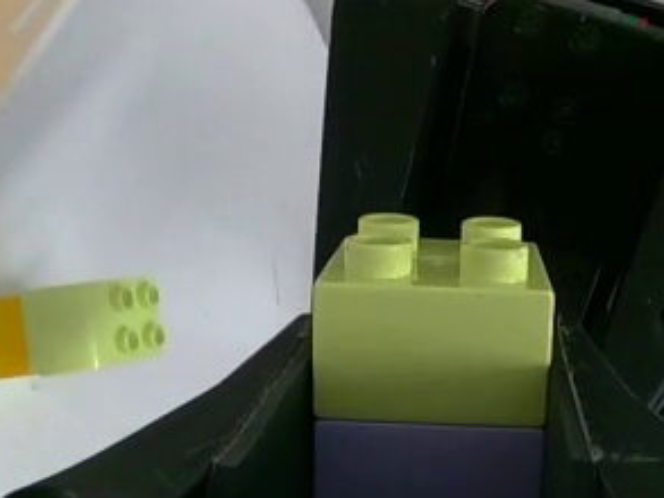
Question: Starting from the purple brick near (399, 487), which way in the image do you go to reach the lime green brick near (431, 329): up or down?
A) up
B) down
Answer: A

Question: Is the width of the lime green brick near (431, 329) shorter than 1 centimeter?
A) No
B) Yes
Answer: A

